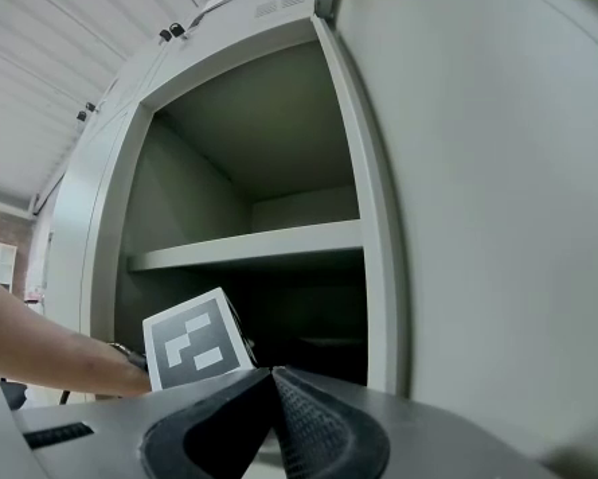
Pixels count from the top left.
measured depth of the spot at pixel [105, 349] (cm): 10.3
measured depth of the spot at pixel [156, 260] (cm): 19.0
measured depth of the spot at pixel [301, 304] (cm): 47.7
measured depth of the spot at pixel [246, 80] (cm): 24.0
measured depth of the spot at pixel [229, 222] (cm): 46.3
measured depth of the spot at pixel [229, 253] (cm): 16.9
